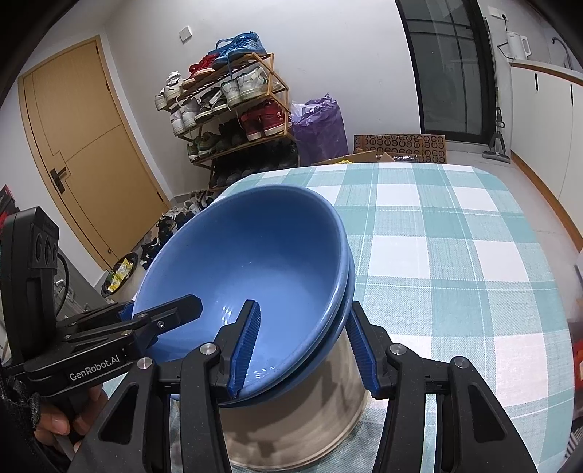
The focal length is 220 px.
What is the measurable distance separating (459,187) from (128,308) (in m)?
0.517

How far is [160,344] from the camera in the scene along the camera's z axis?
0.137m

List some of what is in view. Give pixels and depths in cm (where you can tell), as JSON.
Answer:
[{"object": "wooden door", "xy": [79, 145]}, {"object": "steel vessel", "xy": [292, 411], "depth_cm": 15.4}, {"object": "checked tablecloth", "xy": [456, 254], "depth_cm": 23.9}]

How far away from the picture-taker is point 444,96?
3.724ft

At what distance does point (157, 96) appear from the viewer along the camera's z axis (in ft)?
2.817

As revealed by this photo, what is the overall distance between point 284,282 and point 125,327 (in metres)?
0.132

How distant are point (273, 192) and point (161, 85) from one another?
71.17 inches

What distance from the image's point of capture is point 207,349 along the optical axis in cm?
7.5

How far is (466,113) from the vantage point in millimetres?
1142

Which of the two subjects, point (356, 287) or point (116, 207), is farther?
point (116, 207)

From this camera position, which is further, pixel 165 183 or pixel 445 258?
pixel 165 183

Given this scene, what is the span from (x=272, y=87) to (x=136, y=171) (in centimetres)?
152.7

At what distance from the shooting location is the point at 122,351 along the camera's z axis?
77 mm

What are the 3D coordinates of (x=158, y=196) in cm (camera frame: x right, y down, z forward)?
(-138.2, -53.3, 178.2)

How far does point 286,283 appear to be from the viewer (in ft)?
0.623

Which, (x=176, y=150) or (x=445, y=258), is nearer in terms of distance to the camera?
(x=445, y=258)

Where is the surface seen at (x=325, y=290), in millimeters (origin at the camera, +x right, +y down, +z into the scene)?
(17, 28, 159)

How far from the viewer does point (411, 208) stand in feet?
1.072
